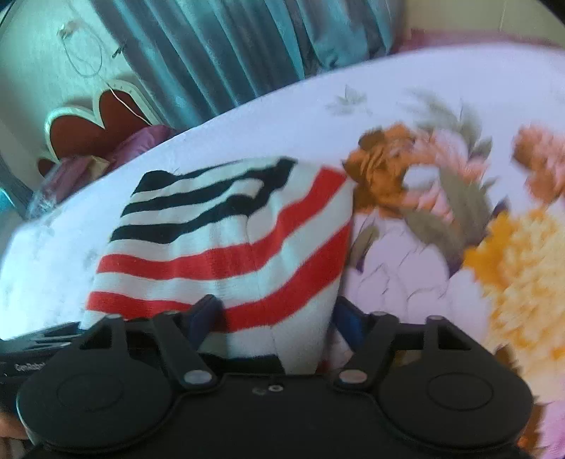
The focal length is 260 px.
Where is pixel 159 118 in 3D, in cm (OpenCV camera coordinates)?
(-73.0, -75.0, 137.4)

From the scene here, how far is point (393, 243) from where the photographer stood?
16.2 cm

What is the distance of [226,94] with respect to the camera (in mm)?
1260

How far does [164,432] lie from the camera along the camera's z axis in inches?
1.48

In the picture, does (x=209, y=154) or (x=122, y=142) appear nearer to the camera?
(x=209, y=154)

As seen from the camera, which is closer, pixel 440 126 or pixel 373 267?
pixel 373 267

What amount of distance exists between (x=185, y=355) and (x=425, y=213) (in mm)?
170

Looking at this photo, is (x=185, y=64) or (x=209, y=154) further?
(x=185, y=64)

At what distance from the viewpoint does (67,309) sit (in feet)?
0.874

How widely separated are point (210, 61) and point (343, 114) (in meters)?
1.221

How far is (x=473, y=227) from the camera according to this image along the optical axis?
0.141 meters

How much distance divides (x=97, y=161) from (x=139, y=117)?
1.324ft

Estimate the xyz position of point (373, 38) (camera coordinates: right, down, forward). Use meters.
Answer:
(0.447, -0.947, 0.906)

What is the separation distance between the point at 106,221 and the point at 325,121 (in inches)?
13.51

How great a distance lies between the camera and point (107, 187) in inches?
17.15

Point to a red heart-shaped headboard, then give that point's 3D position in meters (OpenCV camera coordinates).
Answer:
(95,123), at (-1.233, -0.788, 1.334)

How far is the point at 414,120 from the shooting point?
21.5cm

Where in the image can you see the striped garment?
[226,243]

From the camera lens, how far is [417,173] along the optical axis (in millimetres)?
183
